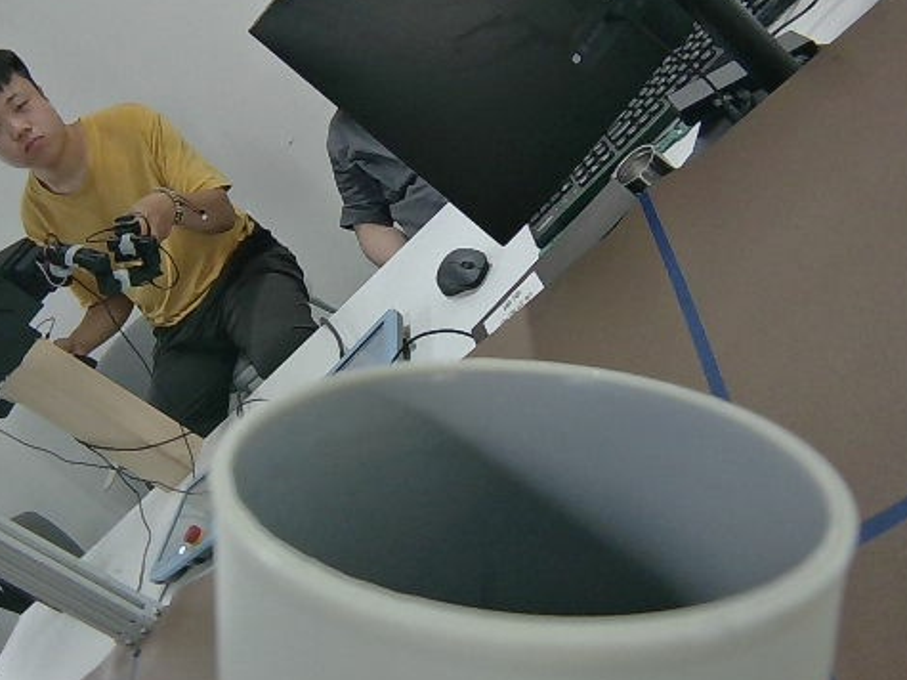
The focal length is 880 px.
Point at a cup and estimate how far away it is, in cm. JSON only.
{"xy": [482, 547], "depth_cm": 15.2}
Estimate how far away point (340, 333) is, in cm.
157.3
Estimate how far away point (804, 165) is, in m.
0.622
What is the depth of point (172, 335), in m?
2.181
